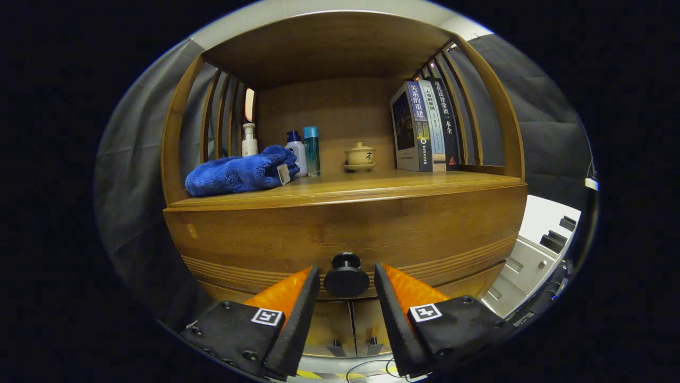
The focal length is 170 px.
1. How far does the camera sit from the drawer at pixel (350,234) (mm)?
I'd say 171 mm.
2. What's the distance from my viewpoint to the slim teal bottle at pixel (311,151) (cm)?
I'd say 43.7 cm.
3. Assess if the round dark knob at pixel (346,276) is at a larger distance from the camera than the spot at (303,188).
No.
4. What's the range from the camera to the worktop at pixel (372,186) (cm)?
I'd estimate 18.5 cm.
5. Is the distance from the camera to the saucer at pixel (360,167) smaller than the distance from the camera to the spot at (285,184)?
No.
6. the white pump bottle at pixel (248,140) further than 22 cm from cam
Yes.
